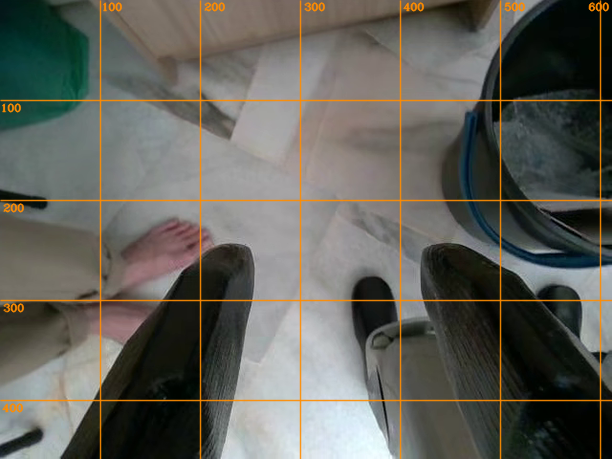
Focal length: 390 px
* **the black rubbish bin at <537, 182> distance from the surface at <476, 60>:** 24.1 centimetres
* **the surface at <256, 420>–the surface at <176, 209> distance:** 38.8 centimetres
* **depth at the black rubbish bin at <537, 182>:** 61.6 centimetres
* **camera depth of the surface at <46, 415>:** 69.0 centimetres
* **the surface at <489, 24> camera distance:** 68.1 centimetres
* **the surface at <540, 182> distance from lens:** 61.3 centimetres
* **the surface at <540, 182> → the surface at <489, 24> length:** 30.0 centimetres
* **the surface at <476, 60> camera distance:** 68.0 centimetres
